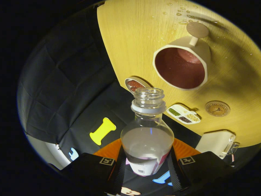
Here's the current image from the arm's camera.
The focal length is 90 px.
| range offset the cup at (182, 65) behind point (161, 151) (centimeters) | 7.4 |
| distance camera to the coaster at (217, 108) (centimeters) | 18.1 |
| camera-to-uncapped bottle at (146, 136) distance (centimeters) | 8.0 |
| the bench at (135, 40) depth (from camera) (centimeters) | 21.7 |
| point (180, 47) depth (centimeters) | 6.5 |
| point (139, 131) range from camera (centimeters) | 8.5 |
